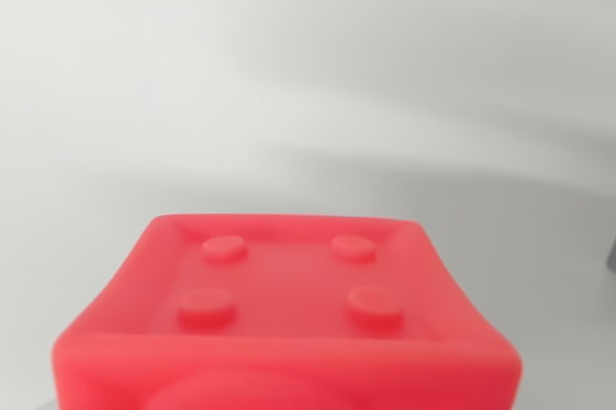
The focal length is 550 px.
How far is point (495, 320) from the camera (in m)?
0.220
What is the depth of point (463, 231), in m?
0.209
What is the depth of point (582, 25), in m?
0.189
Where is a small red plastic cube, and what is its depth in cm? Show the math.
Location: (253, 349)
Opposite edges: (55, 348), (512, 348)
Size in pixels = 512 - 55 = 457 px
Actual size ≈ 5.6 cm
Depth = focal length × actual size / size in pixels = 550 × 5.6 / 457 = 6.7 cm
